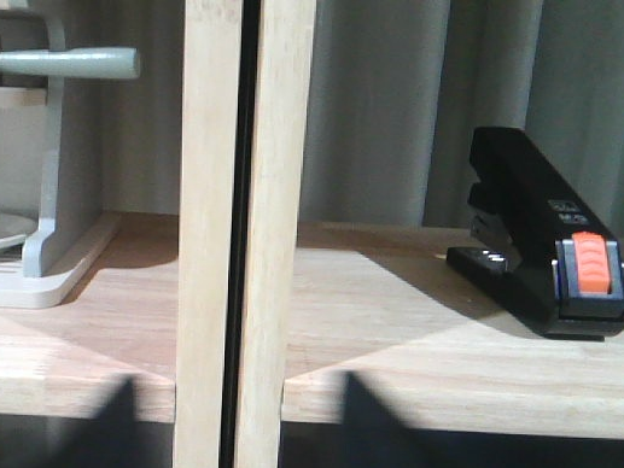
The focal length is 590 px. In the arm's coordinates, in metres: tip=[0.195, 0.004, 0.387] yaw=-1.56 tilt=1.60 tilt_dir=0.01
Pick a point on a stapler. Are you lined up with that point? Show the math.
Stapler: at (550, 265)
Going straight down, the gripper lands: below the picture
Error right in the picture ≈ 0.165 m
Error up in the picture ≈ 0.182 m
Picture right, in the arm's axes = (cos(yaw), sin(yaw)) = (cos(-1.56), sin(-1.56)) = (0.011, -1.000)
Picture up, in the arm's axes = (-sin(yaw), cos(yaw)) = (1.000, 0.011)
Move = error right × picture right + error up × picture up = 0.165 × (0.011, -1.000) + 0.182 × (1.000, 0.011) = (0.184, -0.163) m
New position = tip + move = (0.195, 0.004) + (0.184, -0.163) = (0.379, -0.159) m
Distance to move = √(0.184² + (-0.163)²) = 0.246 m
Lined up (within 0.02 m)? 0.246 ≥ 0.02, so no
